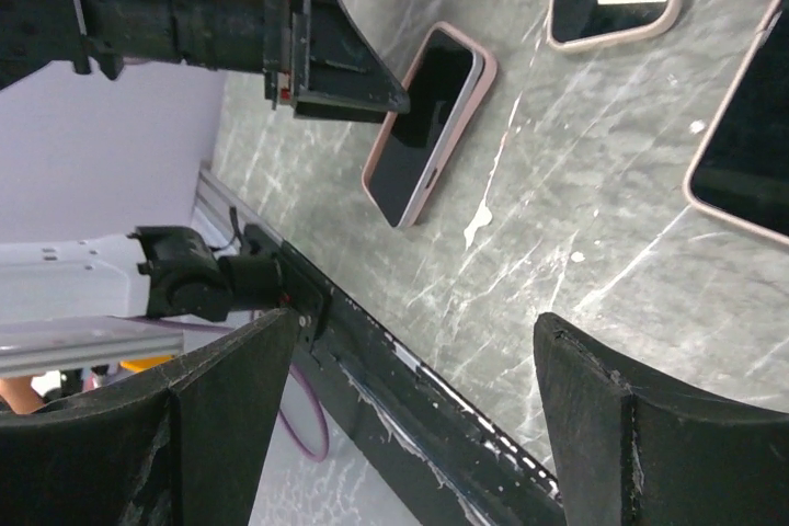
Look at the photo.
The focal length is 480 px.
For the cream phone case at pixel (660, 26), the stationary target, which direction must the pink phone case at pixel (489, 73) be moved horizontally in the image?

right

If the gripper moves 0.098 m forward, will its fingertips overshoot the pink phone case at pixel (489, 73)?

no

